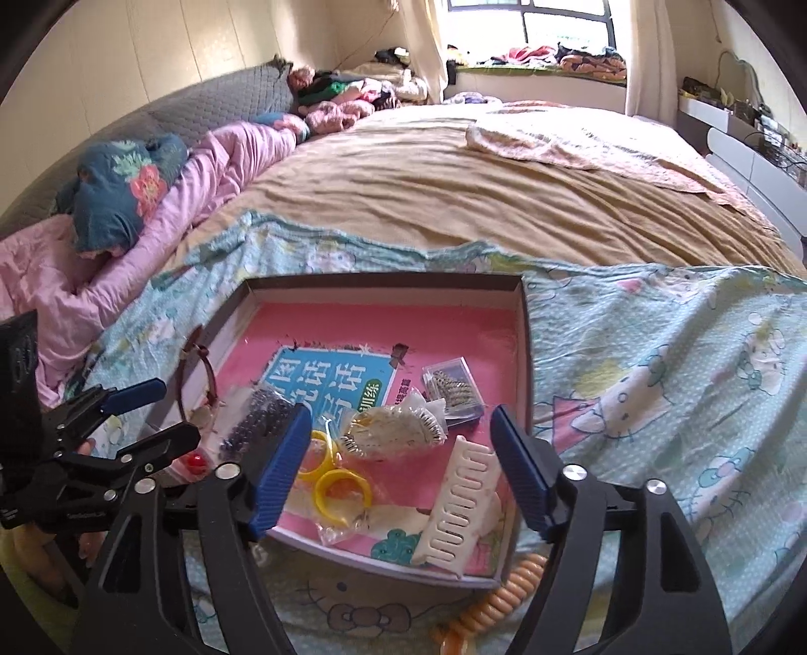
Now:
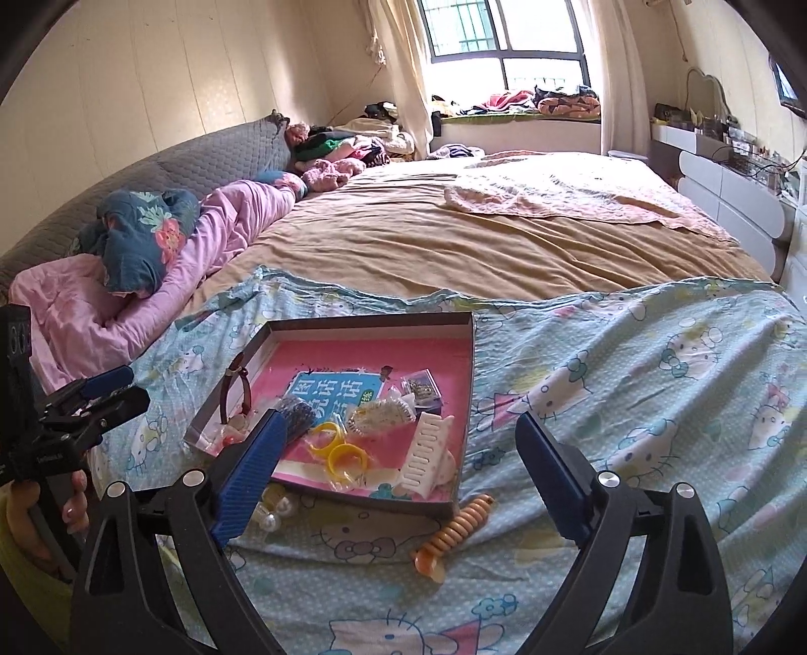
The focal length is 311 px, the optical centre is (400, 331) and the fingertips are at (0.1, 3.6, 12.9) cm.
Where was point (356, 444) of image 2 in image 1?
[356, 470]
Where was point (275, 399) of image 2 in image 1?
[247, 388]
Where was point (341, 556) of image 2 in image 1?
[337, 626]
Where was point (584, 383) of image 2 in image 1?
[663, 389]
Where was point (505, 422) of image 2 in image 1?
[570, 445]
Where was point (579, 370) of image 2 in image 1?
[659, 371]
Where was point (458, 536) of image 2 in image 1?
[498, 614]
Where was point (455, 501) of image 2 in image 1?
[502, 578]
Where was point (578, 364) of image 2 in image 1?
[659, 363]
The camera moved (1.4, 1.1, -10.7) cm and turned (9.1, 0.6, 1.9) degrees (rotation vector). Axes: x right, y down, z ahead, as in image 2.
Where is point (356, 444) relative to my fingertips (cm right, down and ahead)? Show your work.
Same point in image 1: (356, 470)
Lens distortion: small
Corrected for the turn = (356, 470) rotated by (-9.1, -0.6, -1.9) degrees = (354, 536)
Disparity in y = 536 - 444 = 92 px
Pixels from centre = 536 - 331 = 205 px
Depth = (focal length * move down - pixels from centre * move ahead) / disparity = (311 * 1.1 - 205 * (-10.7)) / 92 = (342.1 - (-2193.5)) / 92 = 2535.6 / 92 = 27.6 cm
Right of the camera ~ -4.1 cm
Down from the camera ~ 10.6 cm
Offset = (right, down, depth) - fingertips = (-4.1, 10.6, 27.6) - (0.1, 3.6, 12.9) = (-4.2, 7.0, 14.7) cm
Between the fingers? no
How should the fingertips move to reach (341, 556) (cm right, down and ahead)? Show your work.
Same point in image 1: (337, 626)
Lens distortion: too large to triangulate
Depth by eye ~ 19.2 cm
Right of the camera ~ -4.6 cm
Down from the camera ~ 17.6 cm
Offset = (right, down, depth) - fingertips = (-4.6, 17.6, 19.2) - (0.1, 3.6, 12.9) = (-4.7, 14.0, 6.3) cm
Between the fingers? no
